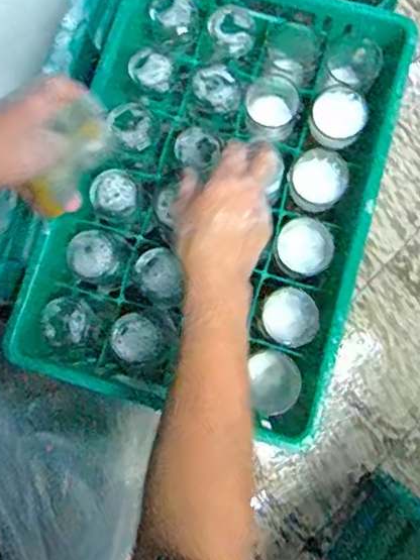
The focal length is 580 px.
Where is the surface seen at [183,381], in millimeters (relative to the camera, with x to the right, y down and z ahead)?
(-21, 79, 466)

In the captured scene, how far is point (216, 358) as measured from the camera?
47.1cm

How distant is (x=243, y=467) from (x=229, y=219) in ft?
0.651

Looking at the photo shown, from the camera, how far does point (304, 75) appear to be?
0.674 meters

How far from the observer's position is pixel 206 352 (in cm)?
47.1

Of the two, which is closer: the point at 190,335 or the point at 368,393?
the point at 190,335

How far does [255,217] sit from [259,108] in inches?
9.81

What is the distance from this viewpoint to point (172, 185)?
63.0cm

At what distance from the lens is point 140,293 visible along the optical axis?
2.036ft

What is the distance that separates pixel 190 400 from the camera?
0.459 meters

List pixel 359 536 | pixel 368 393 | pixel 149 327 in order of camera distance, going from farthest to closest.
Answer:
pixel 368 393 → pixel 359 536 → pixel 149 327

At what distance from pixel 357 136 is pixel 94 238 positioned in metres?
0.309

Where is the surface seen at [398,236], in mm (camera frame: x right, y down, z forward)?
(458, -106, 1398)

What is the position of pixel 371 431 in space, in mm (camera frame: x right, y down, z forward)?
(363, 337, 1344)

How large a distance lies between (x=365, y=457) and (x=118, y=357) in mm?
914

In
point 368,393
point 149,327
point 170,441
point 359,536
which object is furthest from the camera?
point 368,393

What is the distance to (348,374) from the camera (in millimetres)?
1372

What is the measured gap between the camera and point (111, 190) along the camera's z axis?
63.2 cm

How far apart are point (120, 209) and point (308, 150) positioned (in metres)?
0.220

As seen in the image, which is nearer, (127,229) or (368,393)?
(127,229)

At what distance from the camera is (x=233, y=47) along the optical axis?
0.653m

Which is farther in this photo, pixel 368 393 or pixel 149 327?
pixel 368 393

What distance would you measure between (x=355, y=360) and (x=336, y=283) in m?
0.831
